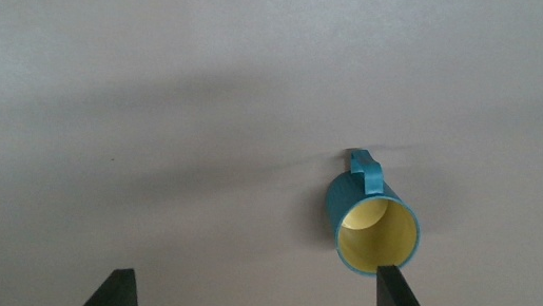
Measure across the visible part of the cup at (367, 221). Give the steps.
Physical size ≈ 11.3 cm
Edges: (336, 178), (399, 266)
Apparent size = √((399 − 336)² + (266 − 178)²) = 108 px
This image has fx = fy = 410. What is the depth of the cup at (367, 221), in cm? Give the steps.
Distance from the camera = focal length × physical size ÷ apparent size = 410 × 11.3 ÷ 108 = 42.9 cm
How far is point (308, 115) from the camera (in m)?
0.46
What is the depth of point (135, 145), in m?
0.46
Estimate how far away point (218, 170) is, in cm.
46.8
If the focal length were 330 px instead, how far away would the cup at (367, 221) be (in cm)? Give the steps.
Distance from the camera = focal length × physical size ÷ apparent size = 330 × 11.3 ÷ 108 = 34.5 cm
